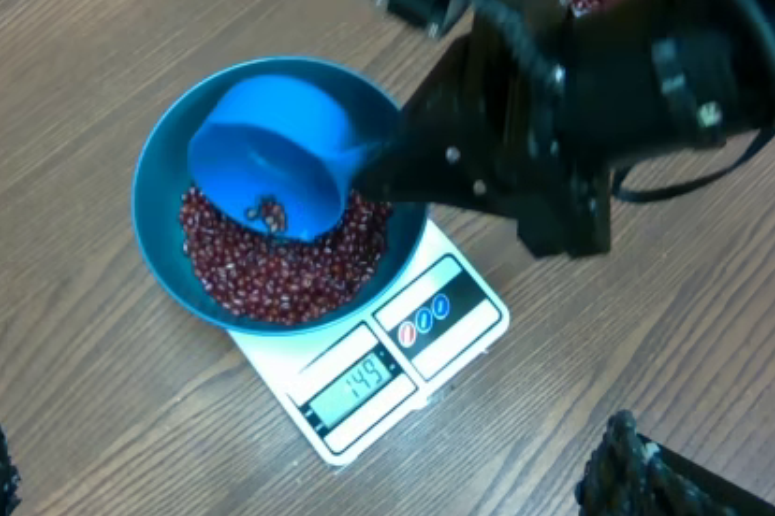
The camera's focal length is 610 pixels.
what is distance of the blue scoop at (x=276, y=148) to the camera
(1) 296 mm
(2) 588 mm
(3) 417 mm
(1)

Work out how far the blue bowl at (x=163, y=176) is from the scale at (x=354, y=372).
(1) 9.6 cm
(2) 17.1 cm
(2)

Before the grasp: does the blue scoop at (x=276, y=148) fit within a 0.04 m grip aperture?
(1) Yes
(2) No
(2)

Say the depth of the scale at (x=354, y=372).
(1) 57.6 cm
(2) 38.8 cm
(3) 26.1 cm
(2)

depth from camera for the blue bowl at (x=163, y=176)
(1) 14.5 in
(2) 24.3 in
(1)

